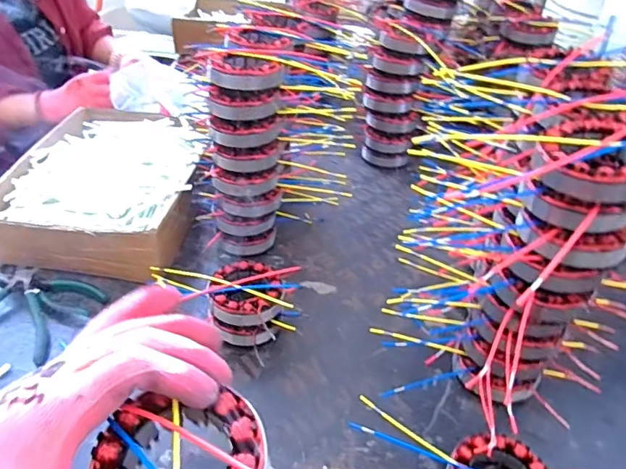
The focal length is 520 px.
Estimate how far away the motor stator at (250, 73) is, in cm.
60.3
